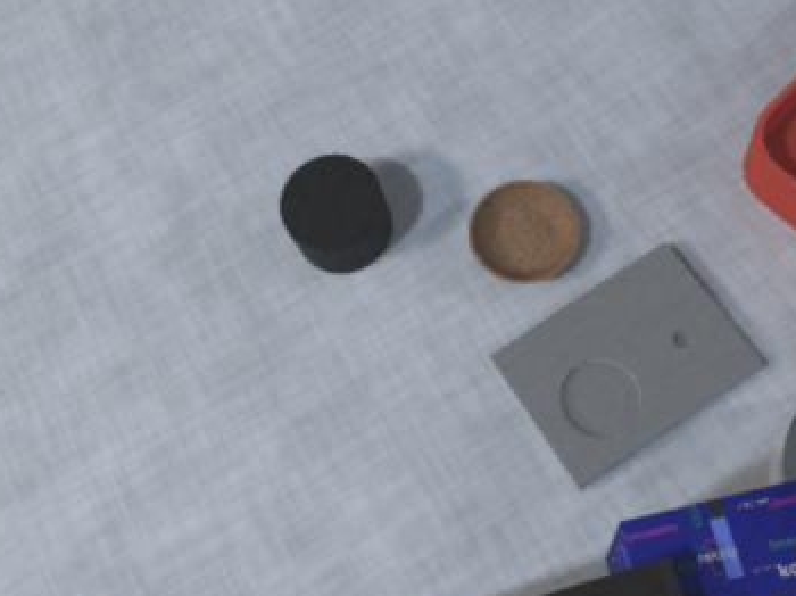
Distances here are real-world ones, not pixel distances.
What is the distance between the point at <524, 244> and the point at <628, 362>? 0.09 metres.
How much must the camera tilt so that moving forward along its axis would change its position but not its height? 71 deg.
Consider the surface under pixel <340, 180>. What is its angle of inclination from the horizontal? 0 deg.
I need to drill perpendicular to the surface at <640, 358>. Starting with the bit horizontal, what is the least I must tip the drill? 89 deg.
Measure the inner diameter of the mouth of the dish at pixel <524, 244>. 0.06 metres.
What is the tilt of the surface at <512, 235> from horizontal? 0 deg.
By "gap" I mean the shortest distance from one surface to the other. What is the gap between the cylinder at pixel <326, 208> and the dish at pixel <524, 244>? 0.05 metres.
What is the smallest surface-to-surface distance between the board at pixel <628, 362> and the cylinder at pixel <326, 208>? 0.09 metres.
